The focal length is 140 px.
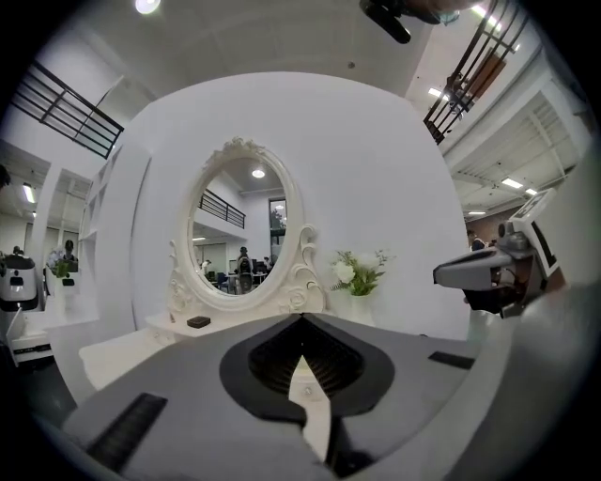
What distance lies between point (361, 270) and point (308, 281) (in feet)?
0.545

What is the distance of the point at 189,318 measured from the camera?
430 mm

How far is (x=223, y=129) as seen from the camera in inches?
25.14

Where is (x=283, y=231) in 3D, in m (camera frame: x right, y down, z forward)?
(-0.064, -0.031, 0.497)

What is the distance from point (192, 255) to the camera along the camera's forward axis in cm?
53.0

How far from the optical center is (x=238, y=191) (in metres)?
0.574

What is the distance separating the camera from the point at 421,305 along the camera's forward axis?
0.415 meters

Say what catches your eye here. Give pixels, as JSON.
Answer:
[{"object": "mirror", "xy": [238, 235]}]

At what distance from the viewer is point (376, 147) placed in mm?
534

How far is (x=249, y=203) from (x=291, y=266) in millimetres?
318

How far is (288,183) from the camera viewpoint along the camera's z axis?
1.581 feet

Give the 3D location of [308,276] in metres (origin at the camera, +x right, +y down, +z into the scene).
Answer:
(0.024, 0.116, 0.442)

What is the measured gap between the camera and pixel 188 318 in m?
0.422

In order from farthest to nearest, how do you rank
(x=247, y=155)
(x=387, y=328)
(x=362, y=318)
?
(x=247, y=155) > (x=387, y=328) > (x=362, y=318)

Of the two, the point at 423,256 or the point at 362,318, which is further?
the point at 423,256

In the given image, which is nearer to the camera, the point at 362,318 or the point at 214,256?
the point at 362,318

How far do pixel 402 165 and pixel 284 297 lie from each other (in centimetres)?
72.9

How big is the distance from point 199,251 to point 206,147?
0.590 metres
